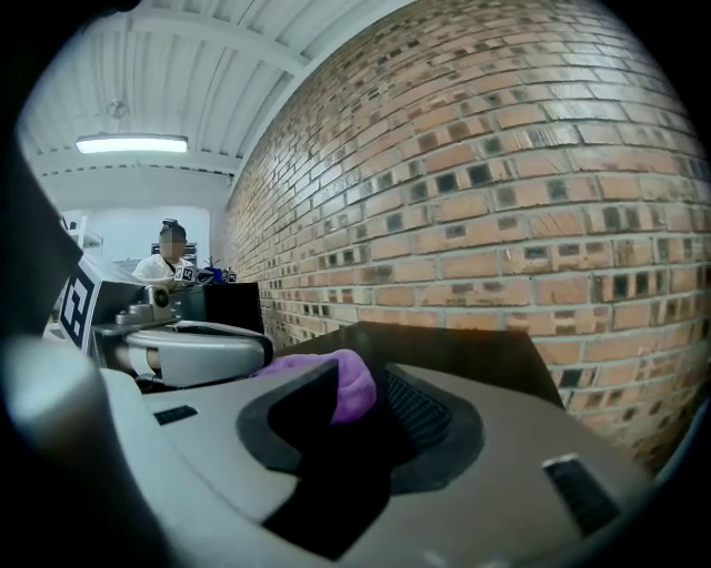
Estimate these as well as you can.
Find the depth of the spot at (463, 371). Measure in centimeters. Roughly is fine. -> Approx. 18 centimeters
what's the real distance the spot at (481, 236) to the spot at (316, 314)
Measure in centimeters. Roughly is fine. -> Approx. 60 centimeters
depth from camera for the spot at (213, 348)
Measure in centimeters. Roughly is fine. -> Approx. 9 centimeters
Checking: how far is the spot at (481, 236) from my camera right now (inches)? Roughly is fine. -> Approx. 11 inches
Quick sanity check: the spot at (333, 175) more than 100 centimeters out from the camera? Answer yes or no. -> No
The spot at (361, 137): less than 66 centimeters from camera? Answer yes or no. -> Yes
